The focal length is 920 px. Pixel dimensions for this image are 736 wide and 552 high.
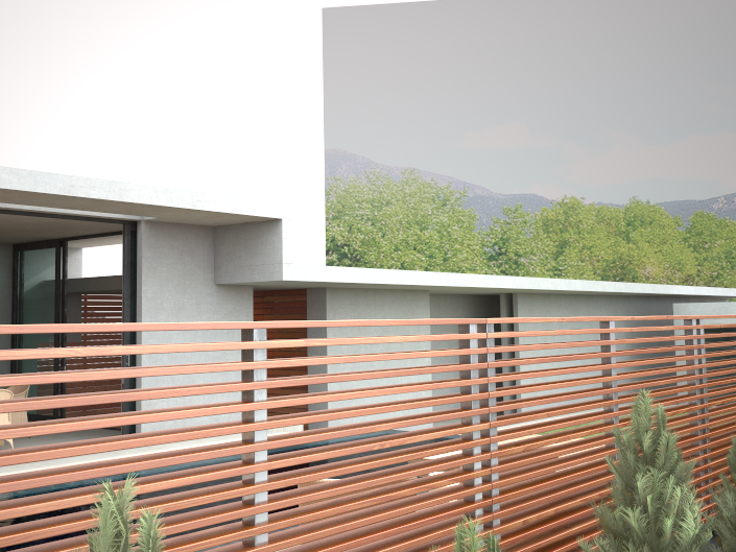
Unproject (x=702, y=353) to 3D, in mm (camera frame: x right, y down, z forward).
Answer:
(2950, 677, 8368)

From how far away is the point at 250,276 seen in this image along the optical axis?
46.2 feet

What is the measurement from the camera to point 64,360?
1601 cm

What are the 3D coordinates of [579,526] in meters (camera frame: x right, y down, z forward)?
(1.39, 1.64, 6.24)

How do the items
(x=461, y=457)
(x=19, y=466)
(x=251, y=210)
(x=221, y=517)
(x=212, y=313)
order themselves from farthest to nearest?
(x=212, y=313) → (x=251, y=210) → (x=19, y=466) → (x=461, y=457) → (x=221, y=517)

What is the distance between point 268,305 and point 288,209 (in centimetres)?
449

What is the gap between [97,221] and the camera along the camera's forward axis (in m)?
13.2

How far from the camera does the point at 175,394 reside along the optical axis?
3.57 metres

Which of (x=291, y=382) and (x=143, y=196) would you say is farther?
(x=143, y=196)

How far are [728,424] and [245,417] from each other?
253 inches

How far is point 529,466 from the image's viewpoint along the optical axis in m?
5.99

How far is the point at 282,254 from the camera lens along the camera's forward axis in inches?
539

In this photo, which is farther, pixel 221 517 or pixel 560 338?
pixel 560 338

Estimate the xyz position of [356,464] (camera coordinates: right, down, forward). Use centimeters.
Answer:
(-6, 90, 445)

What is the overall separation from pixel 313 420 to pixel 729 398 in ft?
19.4

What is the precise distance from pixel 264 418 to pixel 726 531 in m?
4.01

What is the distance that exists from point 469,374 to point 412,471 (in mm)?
790

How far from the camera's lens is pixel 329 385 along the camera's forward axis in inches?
657

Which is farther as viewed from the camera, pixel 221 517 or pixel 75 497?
pixel 221 517

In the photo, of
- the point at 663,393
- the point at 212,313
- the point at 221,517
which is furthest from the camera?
the point at 212,313

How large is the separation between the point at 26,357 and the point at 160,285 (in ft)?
35.5

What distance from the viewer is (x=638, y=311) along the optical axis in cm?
2799

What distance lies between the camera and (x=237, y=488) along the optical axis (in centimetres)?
383
